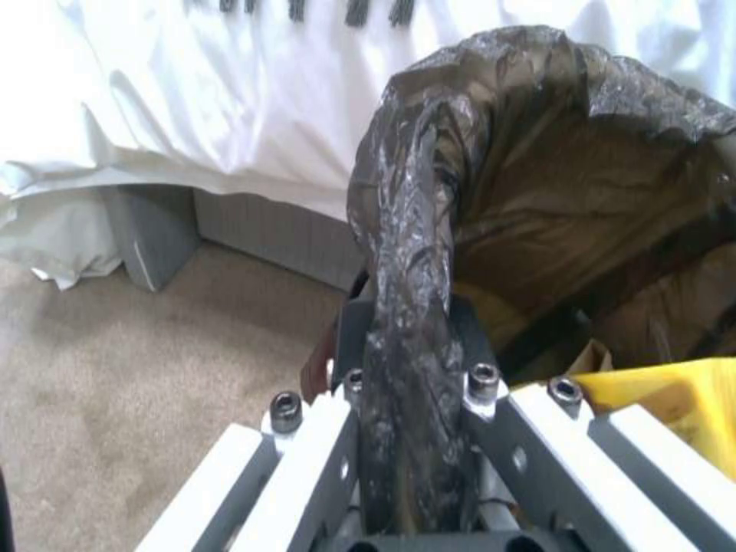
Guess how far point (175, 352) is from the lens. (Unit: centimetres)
Estimated at 63.2 centimetres.
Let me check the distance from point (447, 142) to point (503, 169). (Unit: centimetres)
Estimated: 4.0 centimetres.
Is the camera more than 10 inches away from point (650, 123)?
no
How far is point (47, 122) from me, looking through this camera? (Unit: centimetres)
It's roughly 43.3 centimetres from the lens.
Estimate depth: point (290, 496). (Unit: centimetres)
About 7.1 centimetres.
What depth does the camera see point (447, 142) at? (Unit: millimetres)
The camera is 118 millimetres from point (447, 142).
